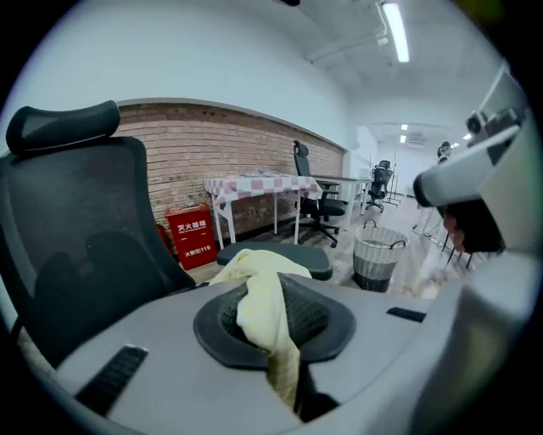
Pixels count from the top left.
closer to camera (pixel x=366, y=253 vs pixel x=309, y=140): pixel x=366, y=253
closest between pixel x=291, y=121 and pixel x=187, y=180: pixel x=187, y=180
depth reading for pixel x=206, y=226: 100 centimetres
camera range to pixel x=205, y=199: 112 centimetres
